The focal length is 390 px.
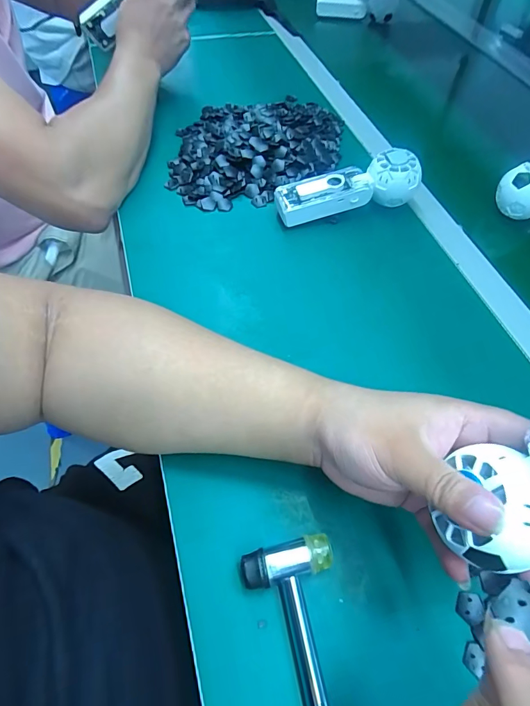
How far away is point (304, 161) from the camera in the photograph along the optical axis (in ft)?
1.673

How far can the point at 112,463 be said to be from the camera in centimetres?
50.6

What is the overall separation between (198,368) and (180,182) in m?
0.322

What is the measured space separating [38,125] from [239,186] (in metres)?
0.214

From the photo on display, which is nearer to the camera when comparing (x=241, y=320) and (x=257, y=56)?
(x=241, y=320)

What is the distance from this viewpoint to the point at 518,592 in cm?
14.3

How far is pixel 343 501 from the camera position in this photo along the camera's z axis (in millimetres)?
289

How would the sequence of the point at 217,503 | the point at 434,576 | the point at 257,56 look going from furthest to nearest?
the point at 257,56
the point at 217,503
the point at 434,576

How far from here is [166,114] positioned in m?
0.581

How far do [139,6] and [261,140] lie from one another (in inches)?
9.33

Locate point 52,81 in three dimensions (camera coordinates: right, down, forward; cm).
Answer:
(-63.0, -81.3, 121.4)

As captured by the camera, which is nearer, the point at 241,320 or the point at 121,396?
the point at 121,396

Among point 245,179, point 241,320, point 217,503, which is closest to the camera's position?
point 217,503

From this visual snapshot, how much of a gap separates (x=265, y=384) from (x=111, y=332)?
0.117 metres

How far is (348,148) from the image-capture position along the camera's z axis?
0.541 m

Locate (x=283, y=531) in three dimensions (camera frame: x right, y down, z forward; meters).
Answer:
(0.015, 0.132, 0.286)

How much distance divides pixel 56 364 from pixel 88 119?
11.77 inches

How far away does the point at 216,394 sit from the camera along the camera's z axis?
0.264m

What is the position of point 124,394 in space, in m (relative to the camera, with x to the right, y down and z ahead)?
(-0.097, 0.029, 0.278)

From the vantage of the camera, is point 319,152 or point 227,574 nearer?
point 227,574

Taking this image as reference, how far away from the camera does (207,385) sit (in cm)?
26.8

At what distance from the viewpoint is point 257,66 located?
749 mm

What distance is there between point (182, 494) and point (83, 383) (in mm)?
110
